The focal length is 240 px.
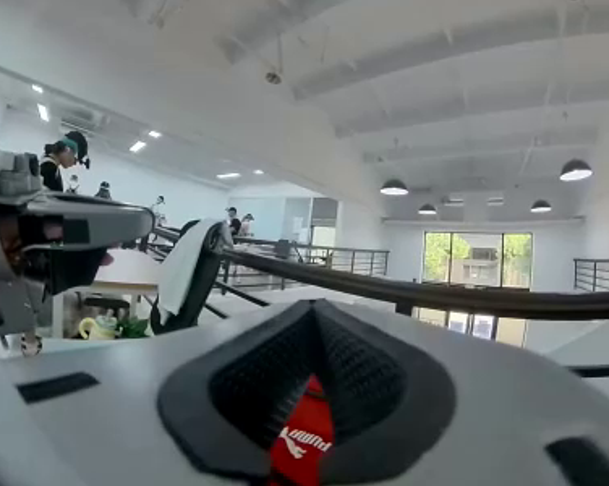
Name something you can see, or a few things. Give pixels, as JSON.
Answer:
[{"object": "red backpack", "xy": [297, 452]}]

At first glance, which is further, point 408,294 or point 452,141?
point 452,141

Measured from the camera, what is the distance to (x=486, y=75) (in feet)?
8.30

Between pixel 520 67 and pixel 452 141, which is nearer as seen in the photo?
pixel 520 67

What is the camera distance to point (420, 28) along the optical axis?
206.9 cm

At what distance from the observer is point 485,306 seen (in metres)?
0.67

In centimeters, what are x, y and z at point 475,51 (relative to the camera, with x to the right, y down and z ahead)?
(220.4, -230.0, 205.3)

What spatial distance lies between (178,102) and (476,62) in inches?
167.31

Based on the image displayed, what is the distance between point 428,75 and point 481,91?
3.381 feet

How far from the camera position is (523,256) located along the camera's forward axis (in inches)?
225.39

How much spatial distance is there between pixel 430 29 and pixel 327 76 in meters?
1.80

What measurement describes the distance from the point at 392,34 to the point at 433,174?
4.54 metres

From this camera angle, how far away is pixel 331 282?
1.05 metres

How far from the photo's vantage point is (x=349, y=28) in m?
2.27

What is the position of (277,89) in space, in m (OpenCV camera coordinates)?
(-0.503, -2.679, 3.746)

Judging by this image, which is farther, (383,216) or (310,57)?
(383,216)

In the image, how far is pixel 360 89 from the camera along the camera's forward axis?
3603 millimetres

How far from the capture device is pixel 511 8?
53.95 inches
